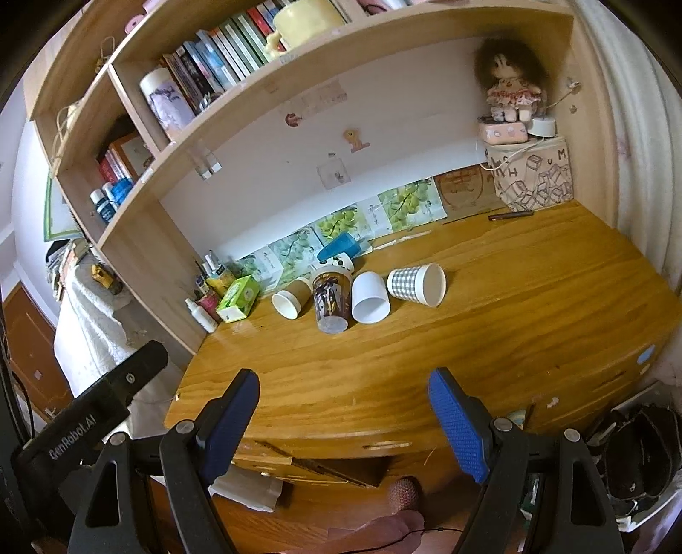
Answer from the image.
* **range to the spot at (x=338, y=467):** 650 mm
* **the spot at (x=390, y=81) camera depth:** 440 mm
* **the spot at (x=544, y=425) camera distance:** 335 mm
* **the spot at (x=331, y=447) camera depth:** 411 mm
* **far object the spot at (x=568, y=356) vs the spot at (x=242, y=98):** the spot at (x=242, y=98)
